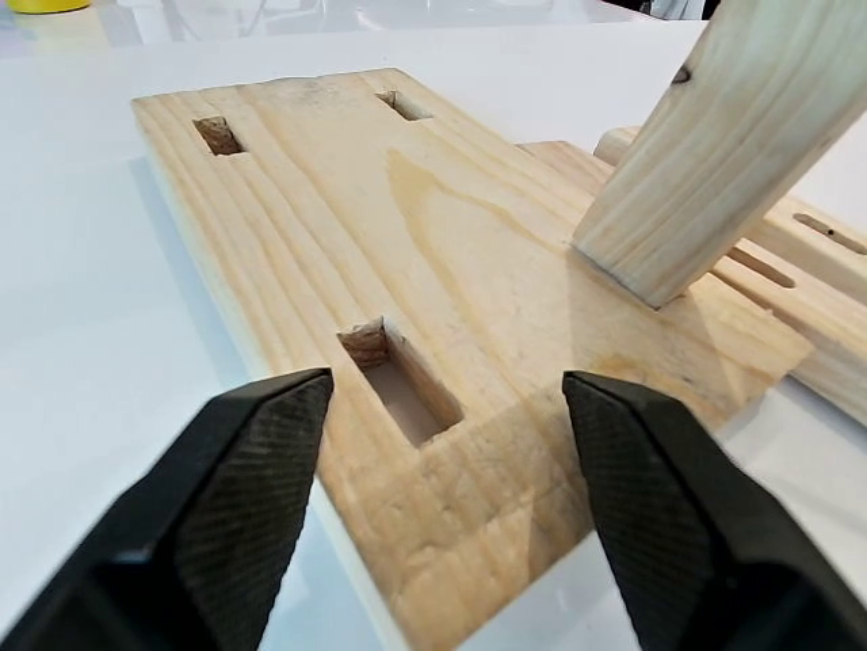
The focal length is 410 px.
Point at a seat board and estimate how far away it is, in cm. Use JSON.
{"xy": [405, 231], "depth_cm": 14.0}
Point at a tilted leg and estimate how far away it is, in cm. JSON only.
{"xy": [732, 122], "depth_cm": 10.7}
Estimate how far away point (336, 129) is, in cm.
18.0
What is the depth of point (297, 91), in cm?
20.3
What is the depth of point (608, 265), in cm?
13.6
